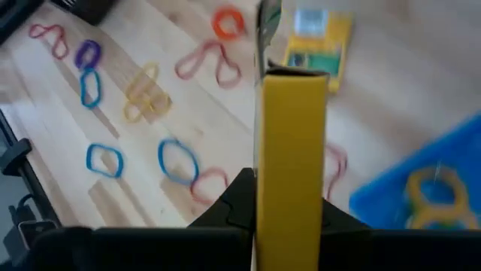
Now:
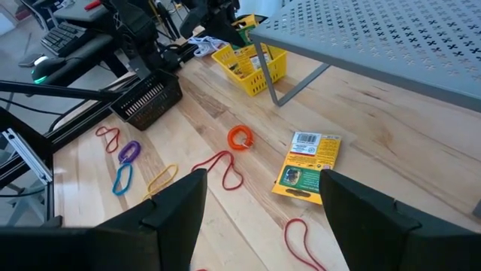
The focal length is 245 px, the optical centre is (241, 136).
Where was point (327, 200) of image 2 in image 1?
on the gripper
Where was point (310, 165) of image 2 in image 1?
[319, 46]
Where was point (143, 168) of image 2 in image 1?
[112, 72]
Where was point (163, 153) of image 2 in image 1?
[133, 52]
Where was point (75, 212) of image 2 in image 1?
[43, 133]
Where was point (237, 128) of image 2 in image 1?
[221, 11]
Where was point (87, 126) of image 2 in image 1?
[12, 26]
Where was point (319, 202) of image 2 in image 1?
[334, 88]
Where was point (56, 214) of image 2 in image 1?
[19, 138]
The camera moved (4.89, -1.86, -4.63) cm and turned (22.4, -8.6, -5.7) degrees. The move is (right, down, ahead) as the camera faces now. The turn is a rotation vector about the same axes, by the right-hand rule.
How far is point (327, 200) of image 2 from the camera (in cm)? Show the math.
Same point in image 1: it moves with the camera, so can't triangulate
Estimated depth ≈ 9.7 cm
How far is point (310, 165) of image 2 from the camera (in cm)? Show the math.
Same point in image 1: (319, 46)
Lens distortion: small
Without the rotation = (319, 46) rotated by (-22.4, 8.6, 5.7) degrees = (360, 153)
Shift in x = 360 - 310 = 50 px
Pixels from centre = 360 - 241 = 119 px
Depth = (focal length × move right - pixels from centre × move ahead) / shift = (245 × 4.89 - 119 × (-4.63)) / 50 = (1198.05 - (-550.97)) / 50 = 1749.02 / 50 = 35.0 cm
